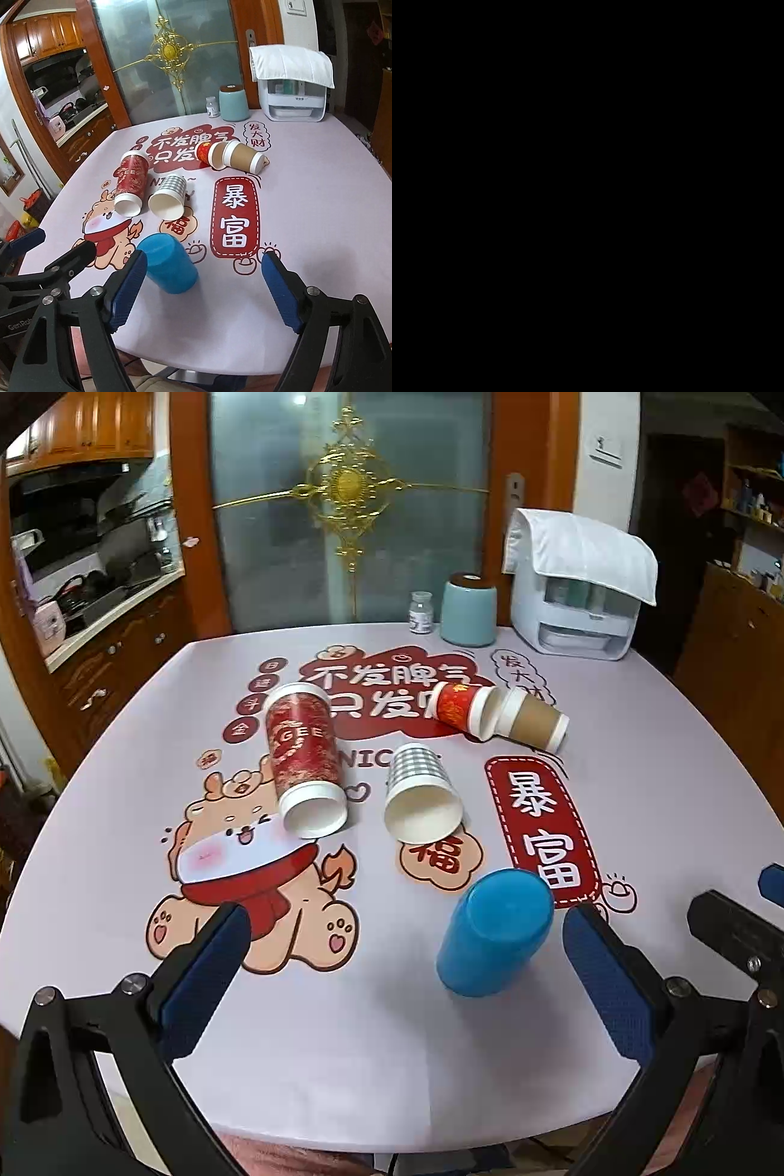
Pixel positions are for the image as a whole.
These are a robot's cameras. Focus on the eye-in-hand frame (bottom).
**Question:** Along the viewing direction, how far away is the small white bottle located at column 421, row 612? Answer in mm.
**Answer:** 699 millimetres

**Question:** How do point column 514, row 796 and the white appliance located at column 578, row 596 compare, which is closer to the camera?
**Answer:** Point column 514, row 796

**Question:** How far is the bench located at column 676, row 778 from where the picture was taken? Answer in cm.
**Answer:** 43 centimetres

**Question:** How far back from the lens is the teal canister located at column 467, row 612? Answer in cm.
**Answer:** 63 centimetres

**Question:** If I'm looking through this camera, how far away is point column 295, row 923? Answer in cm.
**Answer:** 29 centimetres

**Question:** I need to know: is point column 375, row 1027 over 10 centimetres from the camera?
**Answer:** Yes

